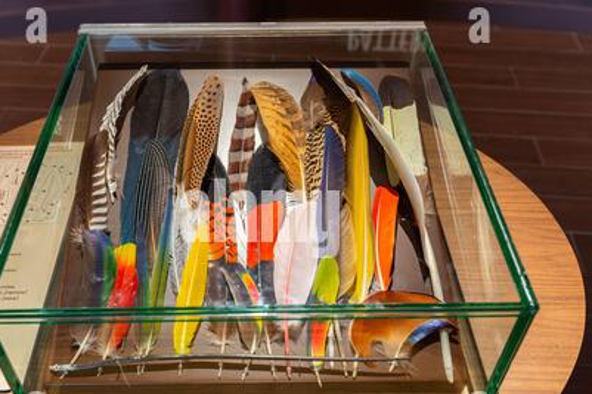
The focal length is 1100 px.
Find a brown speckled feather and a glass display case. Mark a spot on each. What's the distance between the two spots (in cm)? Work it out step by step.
Brown speckled feather: at (200, 136), depth ≈ 140.7 cm
Glass display case: at (254, 235), depth ≈ 129.1 cm
Difference across the image ≈ 14.5 cm
Depth difference = 140.7 - 129.1 = 11.6 cm
Total distance = √(difference across the image² + depth difference²) = √(14.5² + 11.6²) = 18.6 cm
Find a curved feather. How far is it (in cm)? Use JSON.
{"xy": [396, 163], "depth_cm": 136.4}
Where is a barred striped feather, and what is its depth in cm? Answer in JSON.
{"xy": [112, 130], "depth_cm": 142.7}
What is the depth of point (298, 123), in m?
1.425
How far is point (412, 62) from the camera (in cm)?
152.5
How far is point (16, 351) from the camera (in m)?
1.166
